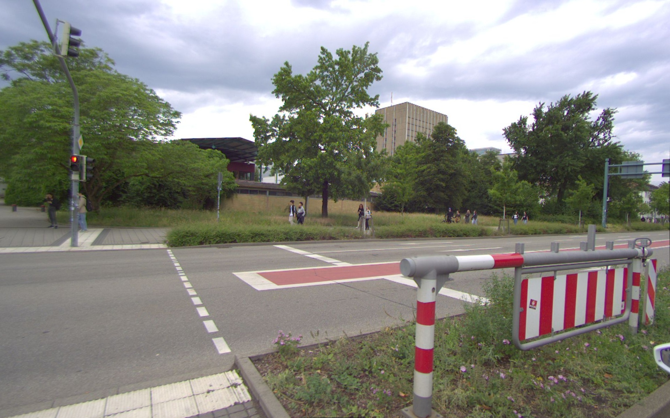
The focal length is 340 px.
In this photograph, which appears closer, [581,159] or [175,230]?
[175,230]

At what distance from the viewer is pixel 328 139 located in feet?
80.4

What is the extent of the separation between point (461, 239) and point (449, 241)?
158 cm

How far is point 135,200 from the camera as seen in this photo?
26206mm

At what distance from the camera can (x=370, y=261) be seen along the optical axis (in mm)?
10420

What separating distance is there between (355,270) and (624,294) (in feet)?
19.1

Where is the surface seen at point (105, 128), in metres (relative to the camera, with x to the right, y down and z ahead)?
(-10.30, -3.54, 15.28)

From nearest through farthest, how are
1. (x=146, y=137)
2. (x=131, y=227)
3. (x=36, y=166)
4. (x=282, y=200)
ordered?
(x=36, y=166) < (x=131, y=227) < (x=146, y=137) < (x=282, y=200)

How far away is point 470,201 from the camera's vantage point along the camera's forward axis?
165ft

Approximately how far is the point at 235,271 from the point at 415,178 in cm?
3435

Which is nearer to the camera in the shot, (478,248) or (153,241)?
(153,241)

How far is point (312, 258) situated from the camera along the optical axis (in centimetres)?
1093

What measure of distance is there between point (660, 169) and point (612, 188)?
91.5ft

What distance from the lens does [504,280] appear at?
14.8 ft

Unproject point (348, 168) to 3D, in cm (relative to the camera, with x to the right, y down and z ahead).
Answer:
(62, -230, 1925)

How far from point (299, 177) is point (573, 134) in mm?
41453

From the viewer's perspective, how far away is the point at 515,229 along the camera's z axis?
27281 millimetres

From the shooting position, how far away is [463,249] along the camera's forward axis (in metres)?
14.4

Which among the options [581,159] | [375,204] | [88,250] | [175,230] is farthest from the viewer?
[581,159]

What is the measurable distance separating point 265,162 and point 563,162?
40.5 m

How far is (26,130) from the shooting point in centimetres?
1491

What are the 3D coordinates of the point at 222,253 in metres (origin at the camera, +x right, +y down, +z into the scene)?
(-3.87, 1.37, 11.58)

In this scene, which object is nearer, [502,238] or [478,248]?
[478,248]
